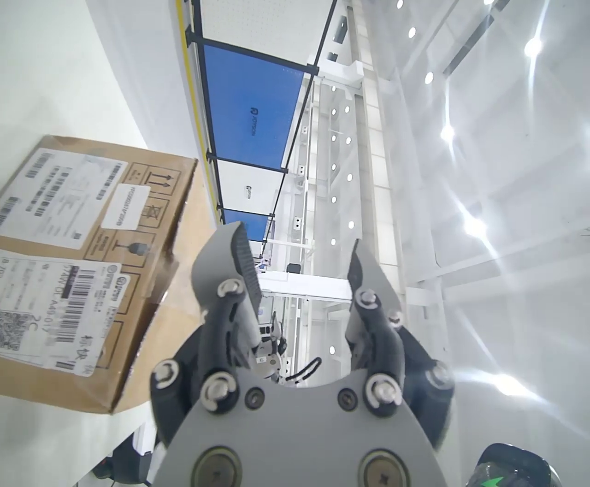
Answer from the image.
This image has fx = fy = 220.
which is deeper the point at (251,167) or the point at (256,9) -> the point at (251,167)
So how far away from us is the point at (415,419) in this picture? A rough figure will do. Spell it out. -> five centimetres
So is the point at (246,182) further from the camera than 540 centimetres, would you say? -> no
What's the range from the camera to the point at (104,414)? A rough figure will do. Spell it out. -> fourteen centimetres
Quick check: how far is the point at (104,414) from the point at (251,167)? A rough figure will do. Spell it out. -> three hundred thirty-four centimetres
What's the range from the camera to the point at (234,153)? A rough figure will do. Spell it out. -> three hundred one centimetres
Estimate how far from the lens the point at (518,259) is. A rough figure will do. Spell it out. -> two hundred ninety centimetres
